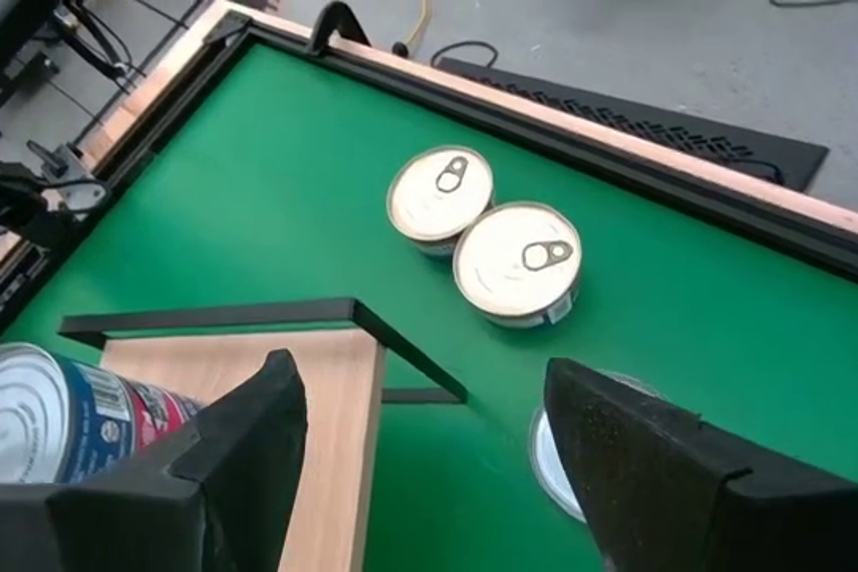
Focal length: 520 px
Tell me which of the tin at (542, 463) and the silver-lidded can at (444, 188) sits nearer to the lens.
the tin
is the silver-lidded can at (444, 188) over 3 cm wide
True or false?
true
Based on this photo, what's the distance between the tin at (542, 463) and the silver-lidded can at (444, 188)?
21.1 cm
